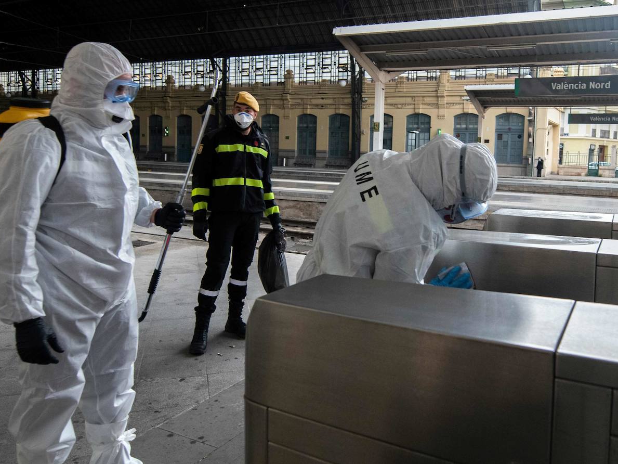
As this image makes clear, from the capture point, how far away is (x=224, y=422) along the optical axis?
2712mm

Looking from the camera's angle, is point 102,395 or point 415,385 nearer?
point 415,385

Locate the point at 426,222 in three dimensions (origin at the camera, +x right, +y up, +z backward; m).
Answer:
(0.42, 0.03, -1.92)

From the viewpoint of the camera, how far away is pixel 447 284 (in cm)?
231

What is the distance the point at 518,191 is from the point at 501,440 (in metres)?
15.7

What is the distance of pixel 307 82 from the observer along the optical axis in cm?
3229

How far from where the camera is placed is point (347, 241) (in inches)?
77.4

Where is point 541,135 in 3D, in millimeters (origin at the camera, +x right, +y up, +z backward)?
(12068, 5007, -28142)

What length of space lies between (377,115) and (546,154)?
68.0 feet

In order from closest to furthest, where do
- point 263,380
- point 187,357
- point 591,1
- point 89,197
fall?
point 263,380 → point 89,197 → point 187,357 → point 591,1

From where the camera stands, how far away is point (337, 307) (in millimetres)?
1289

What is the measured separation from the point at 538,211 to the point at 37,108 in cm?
365

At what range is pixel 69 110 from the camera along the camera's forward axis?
206 centimetres

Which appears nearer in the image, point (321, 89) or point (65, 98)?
point (65, 98)

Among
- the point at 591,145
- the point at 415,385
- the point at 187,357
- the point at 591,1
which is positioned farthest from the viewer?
the point at 591,145

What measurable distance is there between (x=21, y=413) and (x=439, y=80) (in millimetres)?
29853

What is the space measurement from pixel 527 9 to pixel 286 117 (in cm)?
1542

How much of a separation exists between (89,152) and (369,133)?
2943cm

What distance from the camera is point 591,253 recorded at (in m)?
2.36

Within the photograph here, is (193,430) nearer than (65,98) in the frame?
No

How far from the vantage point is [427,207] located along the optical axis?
1.95m

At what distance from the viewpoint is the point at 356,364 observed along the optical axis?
122 cm

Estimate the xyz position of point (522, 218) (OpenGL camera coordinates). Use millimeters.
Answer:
(1586, 103, -4036)
